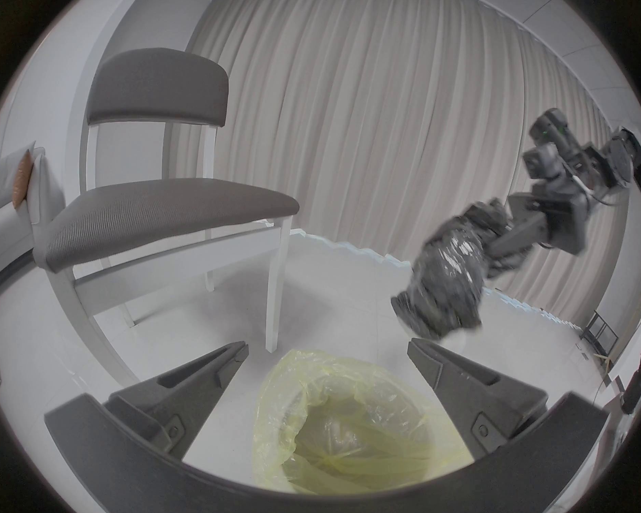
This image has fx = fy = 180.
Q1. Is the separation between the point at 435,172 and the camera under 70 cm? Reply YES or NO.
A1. NO

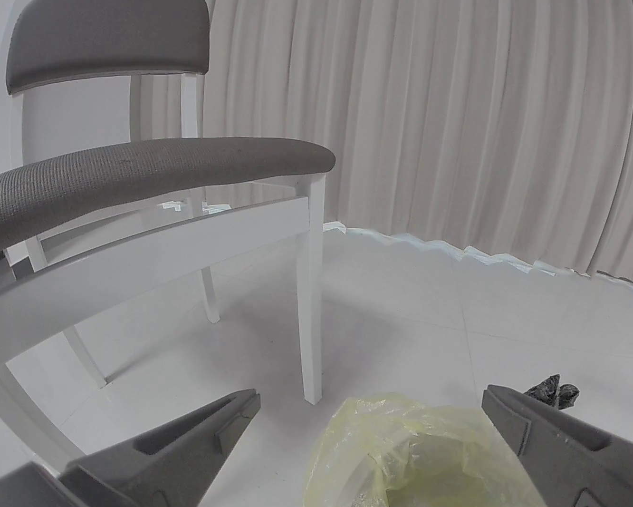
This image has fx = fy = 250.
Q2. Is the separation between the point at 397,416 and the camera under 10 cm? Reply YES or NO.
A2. NO

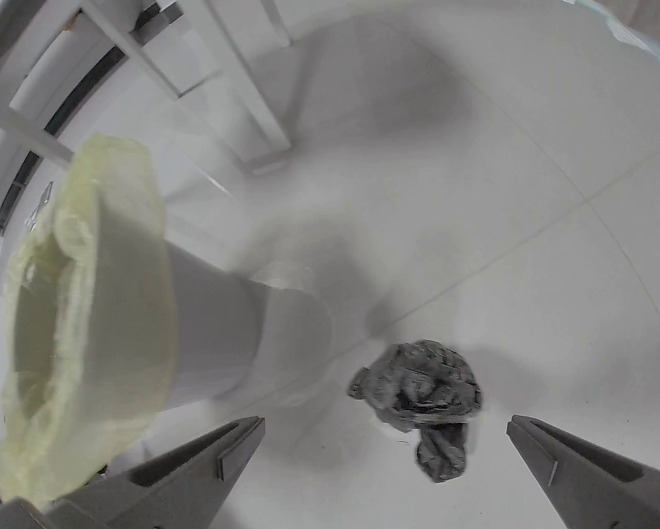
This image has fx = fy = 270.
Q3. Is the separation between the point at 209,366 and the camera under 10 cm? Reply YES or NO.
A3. NO

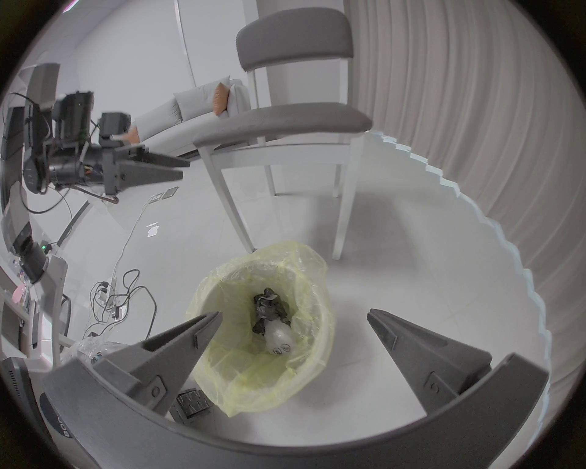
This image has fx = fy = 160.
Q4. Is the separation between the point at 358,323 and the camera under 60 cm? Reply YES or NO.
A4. YES

